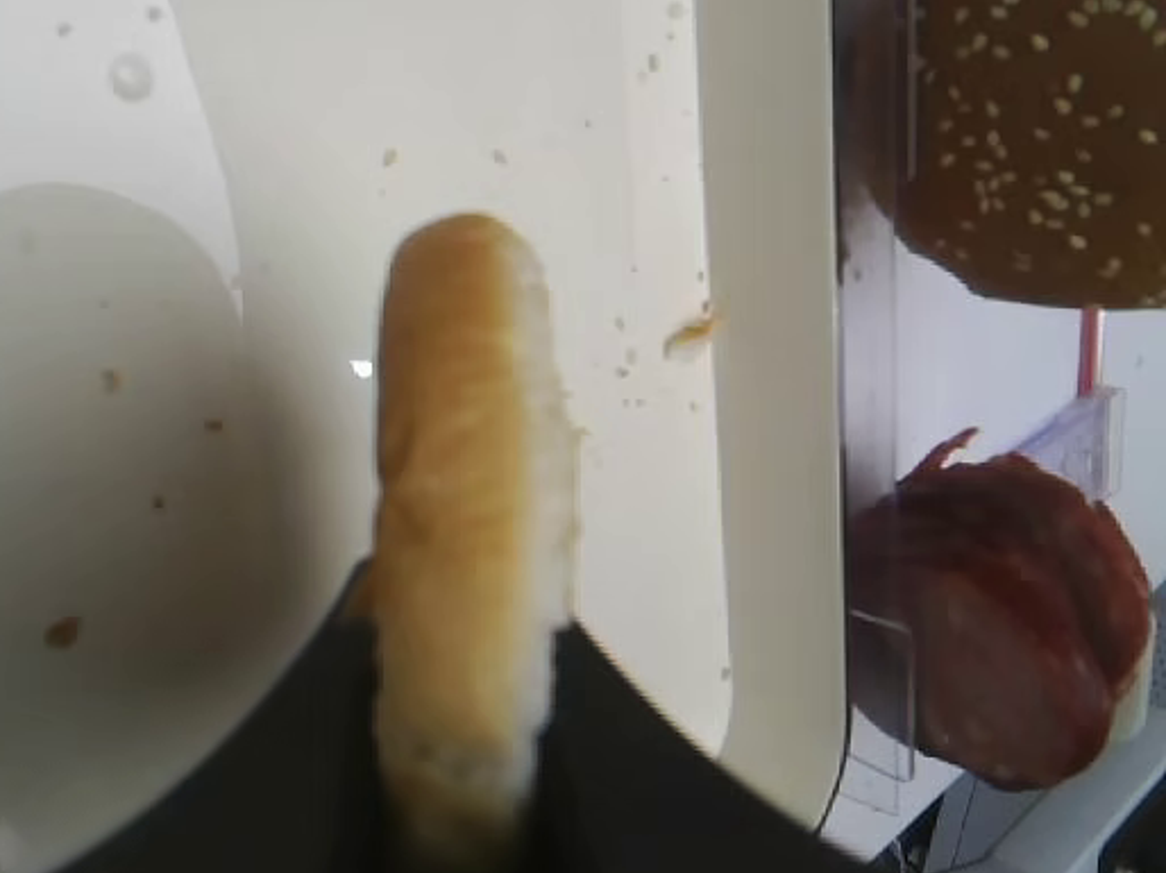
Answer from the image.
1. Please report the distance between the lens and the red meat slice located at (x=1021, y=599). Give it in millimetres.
225 mm.
